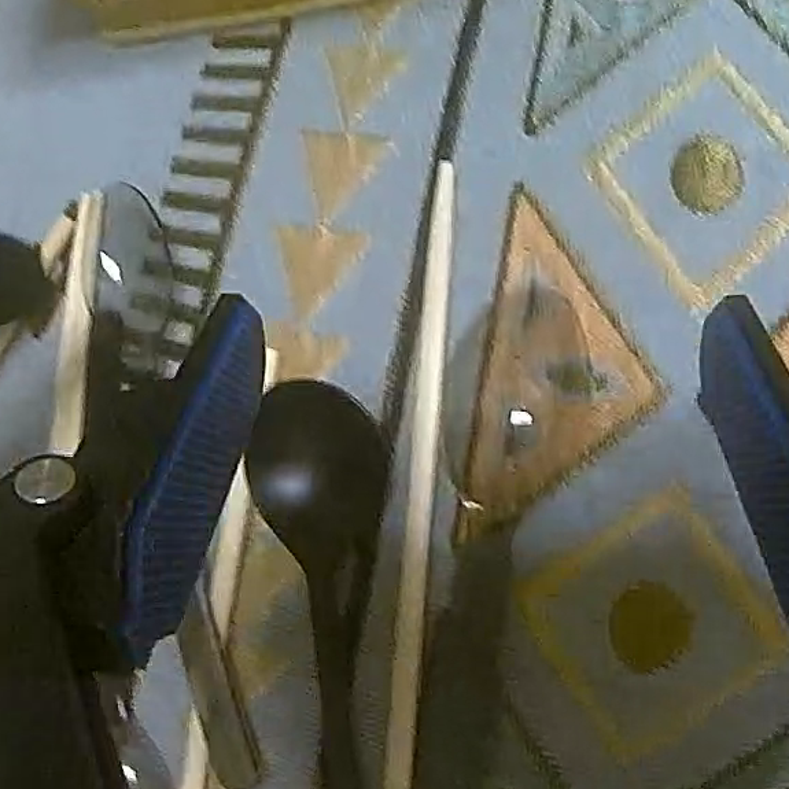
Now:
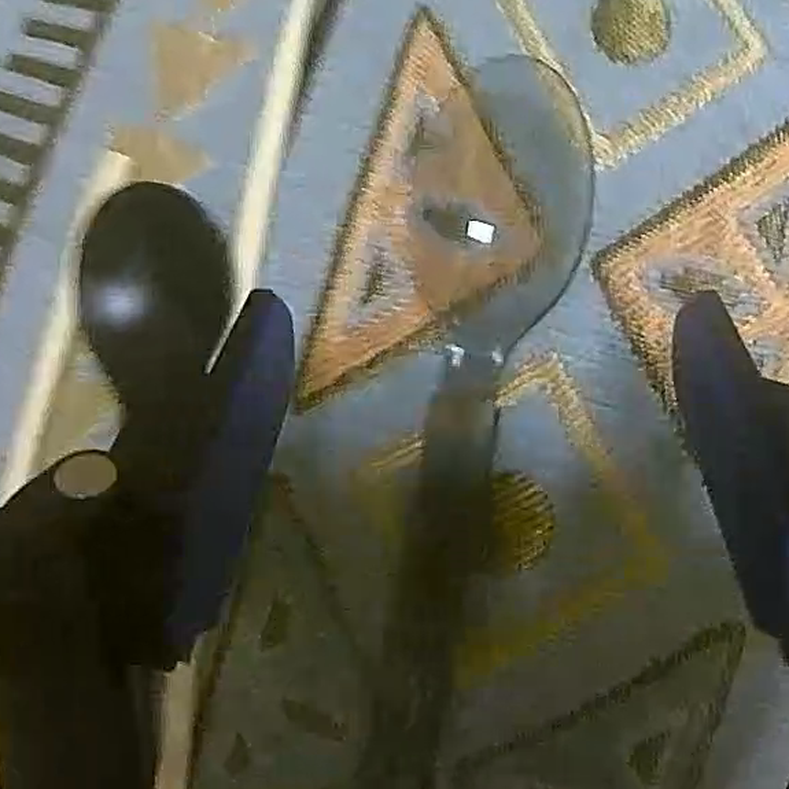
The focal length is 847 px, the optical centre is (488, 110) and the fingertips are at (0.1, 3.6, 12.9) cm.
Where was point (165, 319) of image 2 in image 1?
[332, 495]
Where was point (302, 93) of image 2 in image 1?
[425, 281]
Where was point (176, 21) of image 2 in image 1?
[295, 220]
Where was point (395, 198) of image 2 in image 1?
[520, 362]
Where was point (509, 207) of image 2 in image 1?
[621, 359]
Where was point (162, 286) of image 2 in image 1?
[325, 466]
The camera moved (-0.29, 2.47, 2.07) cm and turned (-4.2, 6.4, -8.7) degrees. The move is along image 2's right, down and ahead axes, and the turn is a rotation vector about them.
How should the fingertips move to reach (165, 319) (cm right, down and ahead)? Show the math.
Same point in image 1: (332, 495)
Lens distortion: too large to triangulate
Depth by eye ≈ 15.1 cm
Right of the camera ≈ -6.2 cm
Down from the camera ≈ 4.0 cm
Offset = (right, down, depth) - fingertips = (-6.2, 4.0, 15.1) - (0.1, 3.6, 12.9) = (-6.3, 0.4, 2.2) cm
Would closing now pinch that exact spot? no
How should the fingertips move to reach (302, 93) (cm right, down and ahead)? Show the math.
Same point in image 1: (425, 281)
Lens distortion: small
With the camera's turn undone = (425, 281) rotated by (4.2, -6.4, 8.7) degrees = (310, 201)
Disparity in y = 201 - 93 = 108 px
Pixels from centre = 201 - 110 = 91 px
Depth = (focal length × move down - pixels from centre × move ahead) / disparity = (847 × 2.47 - 91 × 2.07) / 108 = (2092.09 - 188.37) / 108 = 1903.72 / 108 = 17.6 cm
Right of the camera = (x - centre x) × depth / focal length = (302 - 488) × 17.6 / 847 = -3.9 cm
Down from the camera = (y - centre y) × depth / focal length = (93 - 110) × 17.6 / 847 = -0.4 cm
Offset = (right, down, depth) - fingertips = (-3.9, -0.4, 17.6) - (0.1, 3.6, 12.9) = (-4.0, -4.0, 4.7) cm
Would closing now pinch that exact spot? no
